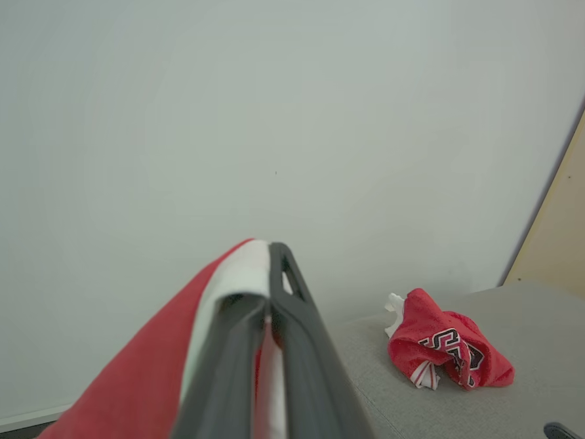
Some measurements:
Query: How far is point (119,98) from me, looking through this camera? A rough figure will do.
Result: 48 cm, roughly.
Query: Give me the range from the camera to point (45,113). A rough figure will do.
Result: 43 cm.
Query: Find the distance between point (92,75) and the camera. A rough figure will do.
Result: Point (92,75) sits about 45 cm away.
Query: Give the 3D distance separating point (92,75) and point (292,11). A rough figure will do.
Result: ~37 cm
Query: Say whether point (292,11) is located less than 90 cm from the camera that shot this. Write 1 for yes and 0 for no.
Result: 1
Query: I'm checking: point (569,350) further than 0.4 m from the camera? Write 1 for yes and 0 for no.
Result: 1
